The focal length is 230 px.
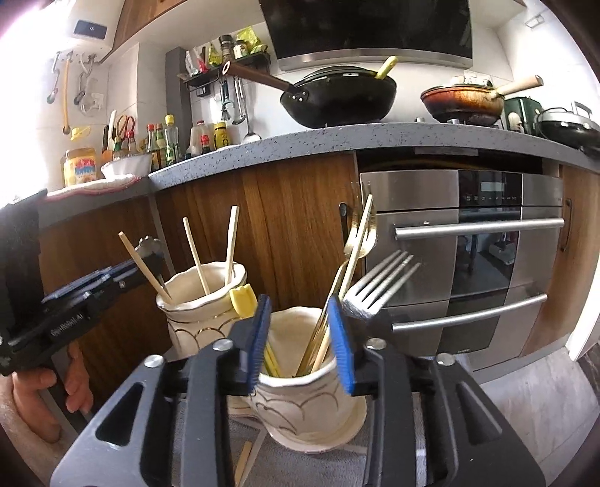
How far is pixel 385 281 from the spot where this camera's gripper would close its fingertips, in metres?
0.06

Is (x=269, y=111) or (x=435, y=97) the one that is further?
(x=269, y=111)

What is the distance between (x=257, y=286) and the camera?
1.666 ft

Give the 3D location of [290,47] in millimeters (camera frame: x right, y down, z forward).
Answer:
(-29, -801, 678)

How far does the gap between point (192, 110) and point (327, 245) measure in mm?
1000

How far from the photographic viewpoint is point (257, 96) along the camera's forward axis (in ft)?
2.81

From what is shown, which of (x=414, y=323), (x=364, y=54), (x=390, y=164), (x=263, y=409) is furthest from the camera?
(x=364, y=54)

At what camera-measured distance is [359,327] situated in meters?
0.10

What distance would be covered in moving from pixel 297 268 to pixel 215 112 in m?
0.88

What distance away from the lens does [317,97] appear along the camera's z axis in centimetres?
49.2

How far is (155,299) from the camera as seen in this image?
1.543ft

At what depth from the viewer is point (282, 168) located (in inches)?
16.08

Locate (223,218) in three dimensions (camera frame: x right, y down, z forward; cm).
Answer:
(-15.4, -5.8, 46.5)

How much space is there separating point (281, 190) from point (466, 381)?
41.0 cm

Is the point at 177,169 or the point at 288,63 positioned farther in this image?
the point at 288,63

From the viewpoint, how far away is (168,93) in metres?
0.82

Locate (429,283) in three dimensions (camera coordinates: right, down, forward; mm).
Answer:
(282, 79, 428)

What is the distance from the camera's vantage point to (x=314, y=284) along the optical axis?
1.573ft

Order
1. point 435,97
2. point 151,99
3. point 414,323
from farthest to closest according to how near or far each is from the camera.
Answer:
point 151,99
point 435,97
point 414,323

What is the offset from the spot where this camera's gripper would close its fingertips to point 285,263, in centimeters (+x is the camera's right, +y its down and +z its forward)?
(-2.4, 0.1, 34.5)

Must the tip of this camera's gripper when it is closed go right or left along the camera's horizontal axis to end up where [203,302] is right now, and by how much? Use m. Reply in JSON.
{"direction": "left", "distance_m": 0.066}

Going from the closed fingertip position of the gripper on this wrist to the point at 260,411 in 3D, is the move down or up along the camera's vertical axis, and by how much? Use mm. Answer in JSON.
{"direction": "down", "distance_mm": 79}

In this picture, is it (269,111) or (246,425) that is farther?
(269,111)

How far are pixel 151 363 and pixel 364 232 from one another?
0.15 metres

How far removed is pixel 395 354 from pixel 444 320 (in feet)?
1.50

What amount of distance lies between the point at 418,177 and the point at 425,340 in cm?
38.8

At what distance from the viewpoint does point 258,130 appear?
917mm
